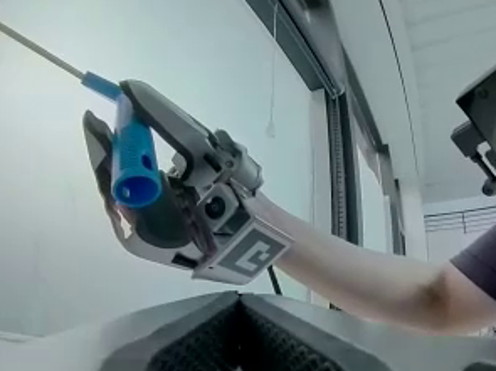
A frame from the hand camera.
How much is the width of the blue handle at (137,178)?
1: 1.8 cm
2: 7.4 cm
3: 2.9 cm
4: 4.6 cm
=> 3
Give me the depth of the blue handle at (137,178).
1: 10.1 cm
2: 6.4 cm
3: 15.7 cm
=> 3
